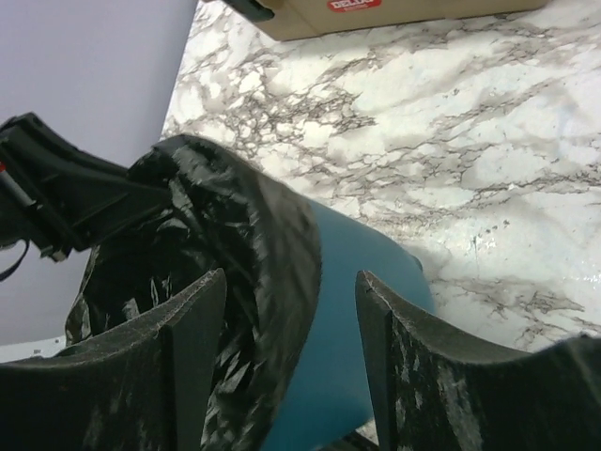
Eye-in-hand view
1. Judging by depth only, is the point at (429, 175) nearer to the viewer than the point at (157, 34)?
yes
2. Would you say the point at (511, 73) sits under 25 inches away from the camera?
yes
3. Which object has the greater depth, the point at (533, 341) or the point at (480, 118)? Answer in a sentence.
When the point at (533, 341) and the point at (480, 118) are compared by camera distance, the farther is the point at (480, 118).
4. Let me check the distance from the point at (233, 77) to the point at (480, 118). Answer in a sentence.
Measured point to point, the point at (233, 77) and the point at (480, 118) are 18.8 inches apart.
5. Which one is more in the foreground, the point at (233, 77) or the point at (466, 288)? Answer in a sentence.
Of the point at (233, 77) and the point at (466, 288), the camera is closer to the point at (466, 288).
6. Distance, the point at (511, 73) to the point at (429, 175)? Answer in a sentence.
Measured in 3D, the distance from the point at (511, 73) to the point at (429, 175) is 5.4 inches.
